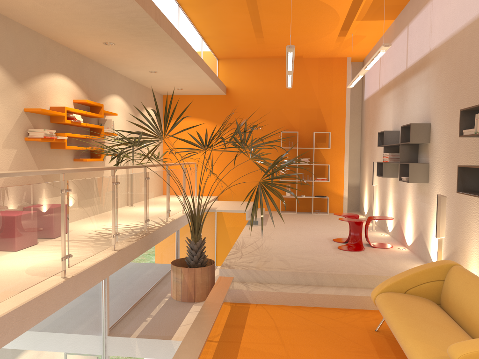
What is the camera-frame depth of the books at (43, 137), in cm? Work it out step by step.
Edge pixels: (27, 137), (55, 137)
Actual size across the line of sight ≈ 35.2 cm
Size in pixels = 55 - 27 = 28 px
Focal length ≈ 410 px
Depth = focal length · actual size / size in pixels = 410 · 35.2 / 28 = 515.4 cm
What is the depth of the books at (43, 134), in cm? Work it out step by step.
Edge pixels: (28, 133), (55, 133)
Actual size across the line of sight ≈ 33.7 cm
Size in pixels = 55 - 28 = 27 px
Depth = focal length · actual size / size in pixels = 410 · 33.7 / 27 = 511.7 cm
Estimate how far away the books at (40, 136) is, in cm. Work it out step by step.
Edge pixels: (28, 136), (55, 136)
Actual size across the line of sight ≈ 34.6 cm
Size in pixels = 55 - 28 = 27 px
Depth = focal length · actual size / size in pixels = 410 · 34.6 / 27 = 525.4 cm
